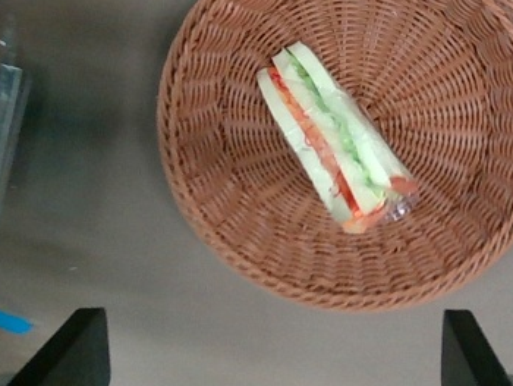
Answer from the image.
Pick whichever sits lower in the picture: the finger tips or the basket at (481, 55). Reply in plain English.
In the picture, the finger tips appear lower than the basket at (481, 55).
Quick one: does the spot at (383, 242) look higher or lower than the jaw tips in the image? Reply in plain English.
The spot at (383, 242) is higher in the image.
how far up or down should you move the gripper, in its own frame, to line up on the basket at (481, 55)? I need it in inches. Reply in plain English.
Go 2.7 in up.
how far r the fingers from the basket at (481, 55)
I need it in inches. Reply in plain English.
12.6 in.
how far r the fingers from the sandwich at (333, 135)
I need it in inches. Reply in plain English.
8.8 in.
